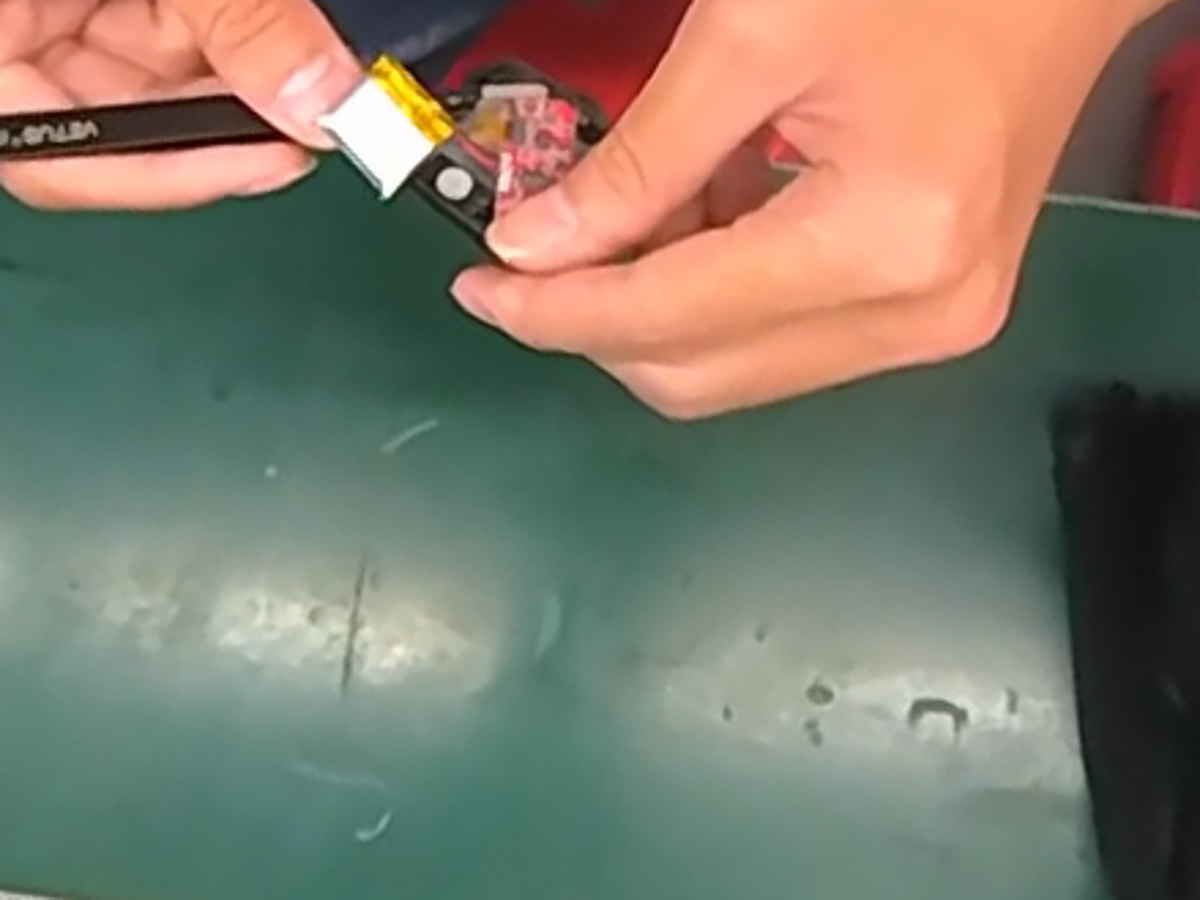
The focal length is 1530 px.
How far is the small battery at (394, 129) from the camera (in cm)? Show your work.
Endpoints: (350, 91), (424, 164)
Physical span: about 2.0 cm
Span in pixels = sqrt((424 - 350)^2 + (164 - 91)^2) = 104 px
Distance from the camera = focal length * physical span / span in pixels = 1530 * 2.0 / 104 = 29.4 cm
